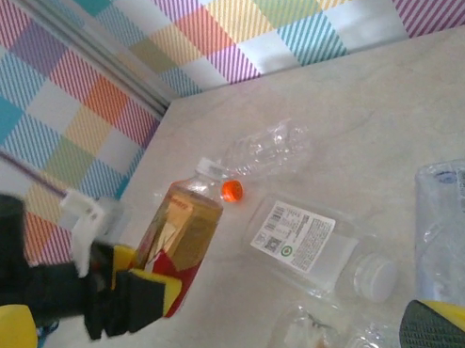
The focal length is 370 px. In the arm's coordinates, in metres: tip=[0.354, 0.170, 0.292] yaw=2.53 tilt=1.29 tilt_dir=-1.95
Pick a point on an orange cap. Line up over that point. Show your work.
Orange cap: at (232, 190)
Where the gripper would land: below the picture
Error right in the picture ≈ -0.169 m
Error up in the picture ≈ 0.315 m
Picture right, in the arm's axes = (cos(yaw), sin(yaw)) = (cos(2.53), sin(2.53)) = (-0.819, 0.574)
Picture up, in the arm's axes = (-sin(yaw), cos(yaw)) = (-0.574, -0.819)
Move = error right × picture right + error up × picture up = -0.169 × (-0.819, 0.574) + 0.315 × (-0.574, -0.819) = (-0.042, -0.355) m
New position = tip + move = (0.354, 0.170) + (-0.042, -0.355) = (0.312, -0.185) m
Distance to move = √((-0.042)² + (-0.355)²) = 0.357 m
Lined up already (within 0.02 m)? 0.357 ≥ 0.02, so no
